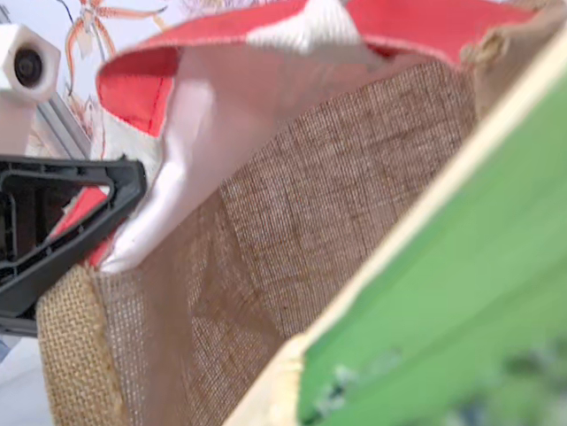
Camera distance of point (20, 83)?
29.5 centimeters
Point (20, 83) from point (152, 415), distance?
16.8 centimeters
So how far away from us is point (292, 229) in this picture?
44.4 centimeters
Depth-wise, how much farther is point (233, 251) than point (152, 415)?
16.6 centimeters
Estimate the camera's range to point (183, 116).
23.3 centimeters
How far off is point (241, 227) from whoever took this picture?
44.8 centimeters
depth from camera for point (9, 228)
25.5 centimeters
